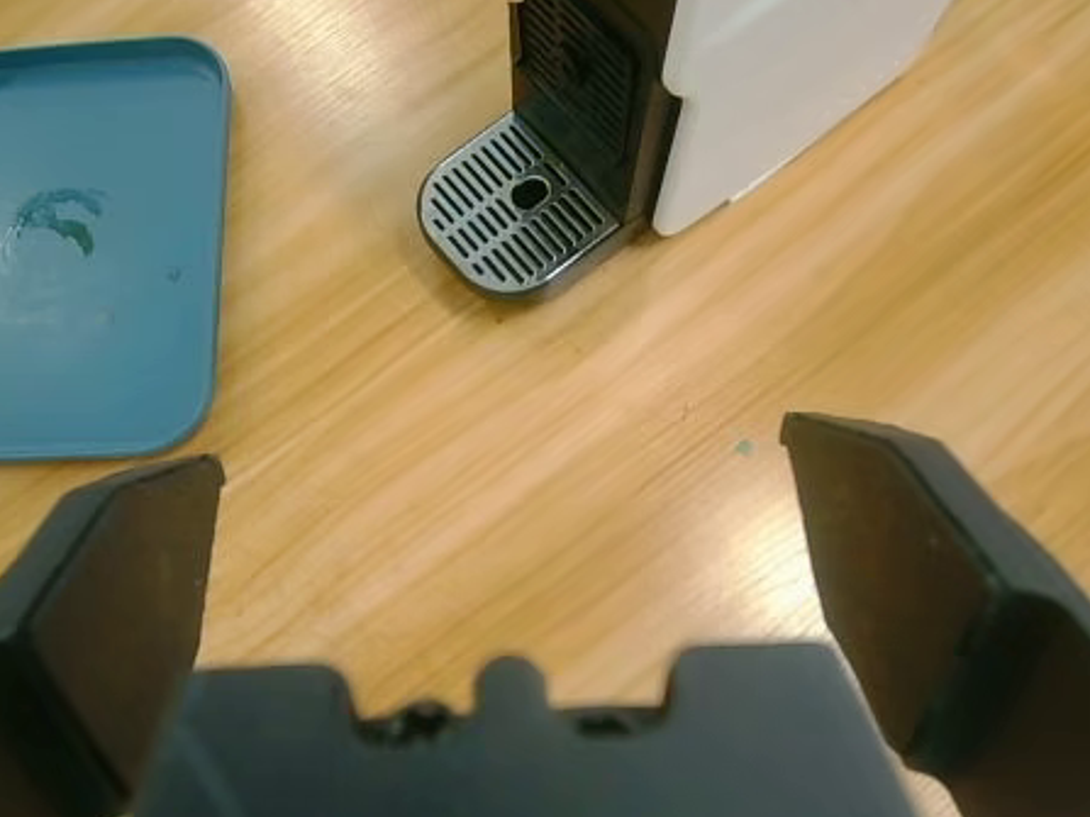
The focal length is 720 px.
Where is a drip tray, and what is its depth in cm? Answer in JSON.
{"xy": [510, 215], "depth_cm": 34.7}
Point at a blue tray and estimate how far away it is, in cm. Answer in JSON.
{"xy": [54, 288], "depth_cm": 37.3}
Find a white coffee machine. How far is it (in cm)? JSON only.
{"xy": [705, 20], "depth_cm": 23.3}
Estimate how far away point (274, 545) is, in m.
0.342
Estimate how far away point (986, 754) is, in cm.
7.9
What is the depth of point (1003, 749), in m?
0.077
